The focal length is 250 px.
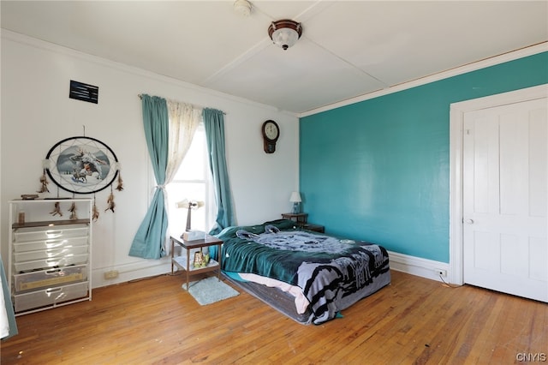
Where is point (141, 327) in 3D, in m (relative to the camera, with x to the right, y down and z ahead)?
(-1.15, 1.27, 2.18)

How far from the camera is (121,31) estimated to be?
2439mm

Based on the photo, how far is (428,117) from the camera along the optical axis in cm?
338

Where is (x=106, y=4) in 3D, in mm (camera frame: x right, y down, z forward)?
(-1395, -1480, 2080)

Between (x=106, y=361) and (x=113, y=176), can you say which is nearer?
(x=106, y=361)

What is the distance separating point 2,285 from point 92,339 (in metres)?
0.82

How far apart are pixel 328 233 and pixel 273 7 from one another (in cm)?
360

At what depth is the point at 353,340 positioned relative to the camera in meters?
2.02

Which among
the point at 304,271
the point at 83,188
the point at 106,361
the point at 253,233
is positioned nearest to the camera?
the point at 106,361

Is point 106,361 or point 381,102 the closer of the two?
point 106,361

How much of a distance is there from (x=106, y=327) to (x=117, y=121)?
2.29 meters

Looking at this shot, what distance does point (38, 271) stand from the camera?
2.42 meters

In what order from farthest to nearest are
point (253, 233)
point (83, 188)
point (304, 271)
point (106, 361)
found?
1. point (253, 233)
2. point (83, 188)
3. point (304, 271)
4. point (106, 361)

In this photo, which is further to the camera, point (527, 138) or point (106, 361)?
point (527, 138)

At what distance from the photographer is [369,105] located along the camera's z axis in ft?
13.2

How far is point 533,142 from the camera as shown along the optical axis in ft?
8.73

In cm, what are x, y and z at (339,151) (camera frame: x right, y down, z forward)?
(117, -56, 445)

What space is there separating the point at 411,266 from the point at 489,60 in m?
2.72

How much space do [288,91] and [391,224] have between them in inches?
102

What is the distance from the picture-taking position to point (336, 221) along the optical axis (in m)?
4.47

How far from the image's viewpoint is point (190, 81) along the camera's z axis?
364 cm

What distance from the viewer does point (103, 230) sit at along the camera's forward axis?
302 cm

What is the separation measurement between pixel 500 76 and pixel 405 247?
236 cm
